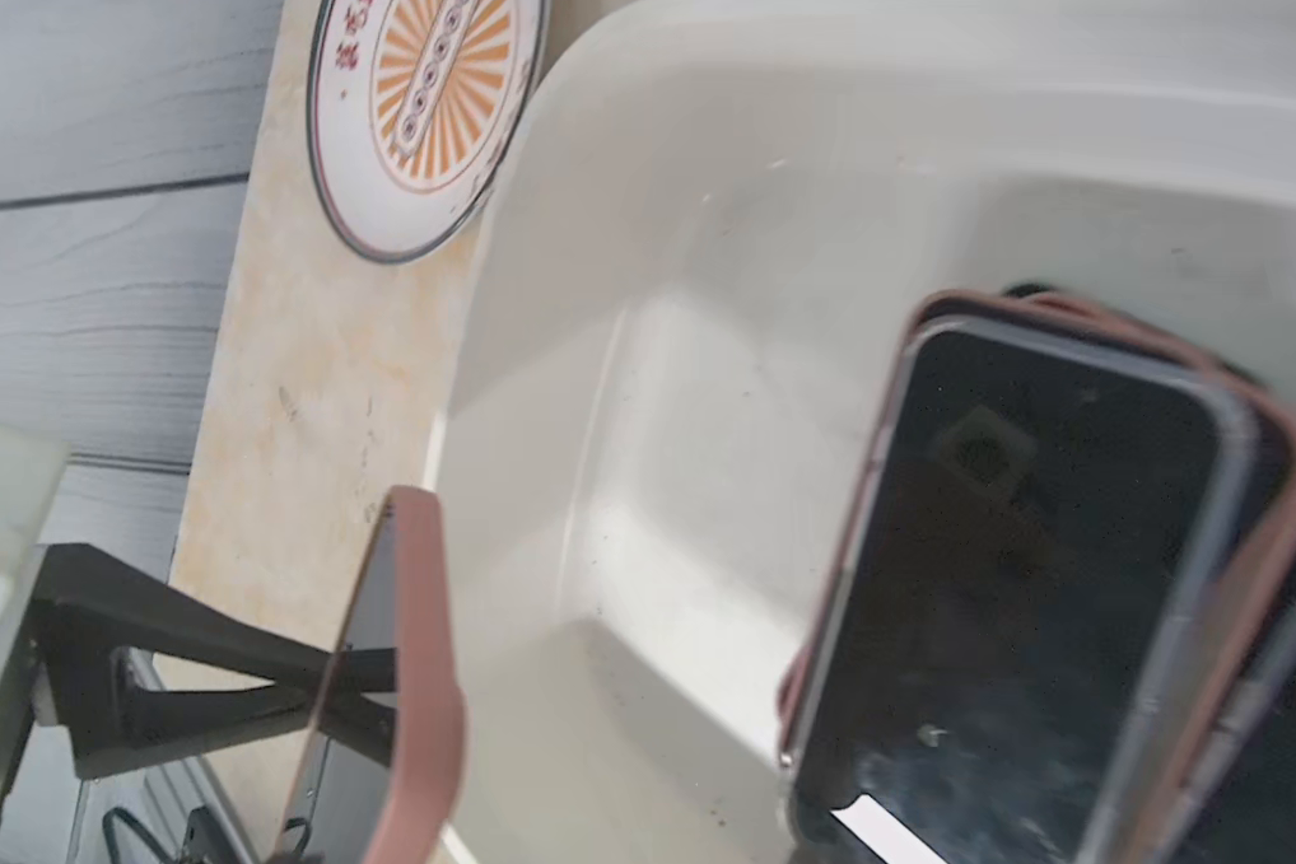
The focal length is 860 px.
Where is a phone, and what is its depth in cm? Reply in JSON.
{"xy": [1058, 470], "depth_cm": 20.2}
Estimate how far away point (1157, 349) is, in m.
0.194
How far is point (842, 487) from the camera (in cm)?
28.3
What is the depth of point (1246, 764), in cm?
17.7
